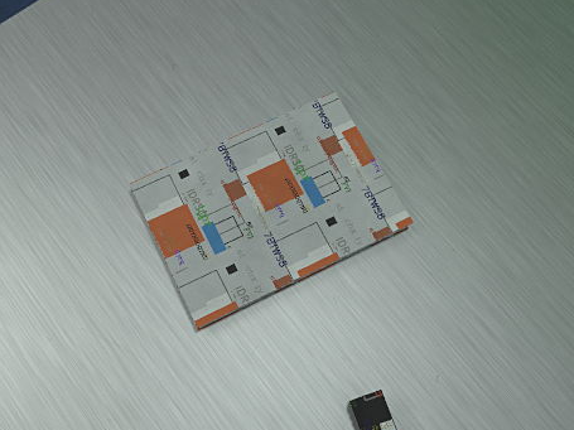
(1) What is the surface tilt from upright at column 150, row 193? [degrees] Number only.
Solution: 90
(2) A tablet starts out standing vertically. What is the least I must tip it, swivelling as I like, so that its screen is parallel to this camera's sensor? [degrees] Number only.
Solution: 72
